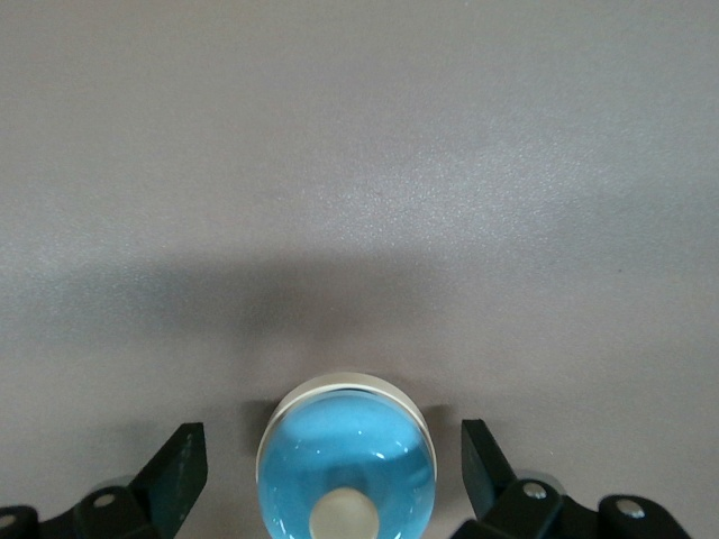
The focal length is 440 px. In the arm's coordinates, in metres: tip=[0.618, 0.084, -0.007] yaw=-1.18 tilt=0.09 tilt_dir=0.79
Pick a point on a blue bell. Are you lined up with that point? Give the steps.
Blue bell: pixel (343, 468)
Spot straight below the gripper: (333, 429)
Gap right in the picture ~ 0.006 m
Gap up in the picture ~ 0.002 m
Picture right, in the arm's axes = (cos(yaw), sin(yaw)) = (cos(-1.18), sin(-1.18)) = (0.381, -0.925)
Picture up, in the arm's axes = (-sin(yaw), cos(yaw)) = (0.925, 0.381)
Move = gap right * picture right + gap up * picture up = 0.006 * (0.381, -0.925) + 0.002 * (0.925, 0.381) = (0.004, -0.005) m
Goal = tip + move = (0.618, 0.084) + (0.004, -0.005) = (0.622, 0.079) m
Length of the move = sqrt(0.004**2 + (-0.005)**2) = 0.006 m
Lined up (within 0.02 m)? 0.006 < 0.02, so yes
